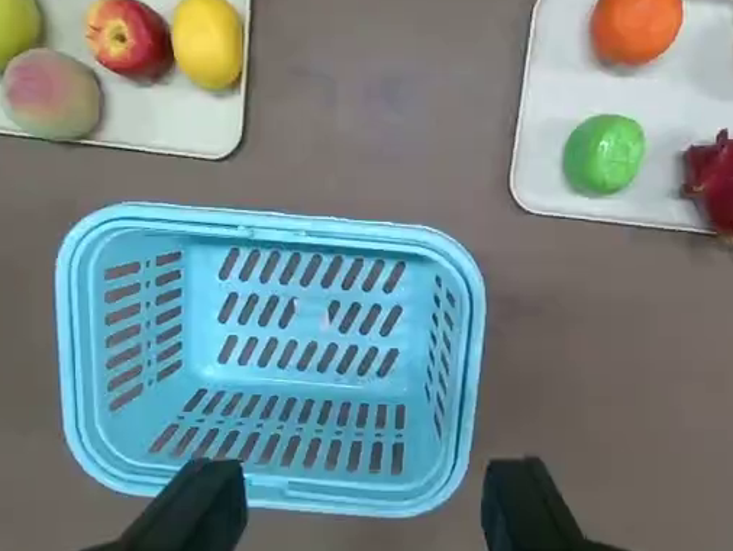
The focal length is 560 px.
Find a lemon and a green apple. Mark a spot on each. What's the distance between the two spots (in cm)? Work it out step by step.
Lemon: at (207, 38), depth ≈ 48.9 cm
Green apple: at (604, 154), depth ≈ 49.2 cm
Difference across the image ≈ 36.4 cm
Depth difference = 49.2 − 48.9 = 0.3 cm
Straight-line distance = √(difference across the image² + depth difference²) = √(36.4² + 0.3²) = 36.4 cm
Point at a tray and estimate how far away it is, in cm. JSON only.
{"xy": [552, 84], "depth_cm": 54.2}
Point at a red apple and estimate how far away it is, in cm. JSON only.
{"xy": [131, 38], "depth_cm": 49.2}
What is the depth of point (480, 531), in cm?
64.4
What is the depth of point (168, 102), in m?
0.554
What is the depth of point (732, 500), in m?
0.630
